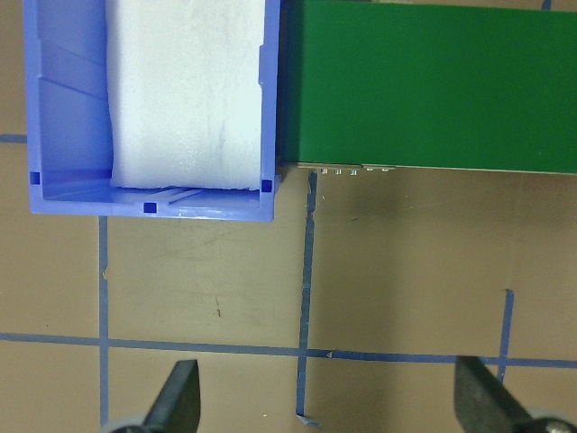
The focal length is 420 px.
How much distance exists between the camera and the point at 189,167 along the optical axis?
44.1 cm

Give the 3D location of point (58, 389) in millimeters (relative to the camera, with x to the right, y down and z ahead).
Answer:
(-286, 211, 512)

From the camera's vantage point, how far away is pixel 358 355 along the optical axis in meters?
0.501

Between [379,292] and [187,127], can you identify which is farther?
[379,292]

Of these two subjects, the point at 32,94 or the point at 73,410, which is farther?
the point at 73,410

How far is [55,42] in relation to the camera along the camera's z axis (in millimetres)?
349

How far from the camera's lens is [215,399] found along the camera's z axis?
51.1 cm

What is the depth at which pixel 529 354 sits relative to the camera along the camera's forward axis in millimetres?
498

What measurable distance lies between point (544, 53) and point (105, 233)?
0.491 meters

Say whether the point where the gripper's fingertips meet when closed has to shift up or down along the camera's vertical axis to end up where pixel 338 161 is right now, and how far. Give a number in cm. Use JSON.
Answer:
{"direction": "up", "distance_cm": 11.2}

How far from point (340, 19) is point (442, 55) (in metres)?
0.100

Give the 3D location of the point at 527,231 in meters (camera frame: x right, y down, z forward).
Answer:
(0.272, 0.015, 0.480)

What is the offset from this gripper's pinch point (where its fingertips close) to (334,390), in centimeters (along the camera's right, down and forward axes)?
(4.0, 15.1, 34.7)

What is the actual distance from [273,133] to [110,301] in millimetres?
307

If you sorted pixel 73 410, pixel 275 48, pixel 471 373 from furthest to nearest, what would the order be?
pixel 73 410, pixel 275 48, pixel 471 373

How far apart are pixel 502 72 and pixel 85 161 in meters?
0.403

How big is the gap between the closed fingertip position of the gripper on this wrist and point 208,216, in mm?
204

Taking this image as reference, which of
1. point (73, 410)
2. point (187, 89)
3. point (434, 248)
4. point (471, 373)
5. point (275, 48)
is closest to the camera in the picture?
point (471, 373)

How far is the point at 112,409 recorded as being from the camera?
0.514 metres

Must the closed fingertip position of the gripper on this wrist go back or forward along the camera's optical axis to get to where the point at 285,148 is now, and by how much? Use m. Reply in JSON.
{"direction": "forward", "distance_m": 0.236}

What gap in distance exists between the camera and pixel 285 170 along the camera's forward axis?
18.48 inches

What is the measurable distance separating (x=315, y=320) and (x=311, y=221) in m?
0.119

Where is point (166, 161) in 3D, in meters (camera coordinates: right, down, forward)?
(-0.131, -0.059, 0.440)

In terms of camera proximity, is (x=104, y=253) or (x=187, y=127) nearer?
(x=187, y=127)

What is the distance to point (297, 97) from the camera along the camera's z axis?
391 millimetres

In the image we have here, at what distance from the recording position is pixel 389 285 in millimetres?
490

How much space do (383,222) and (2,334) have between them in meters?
0.477
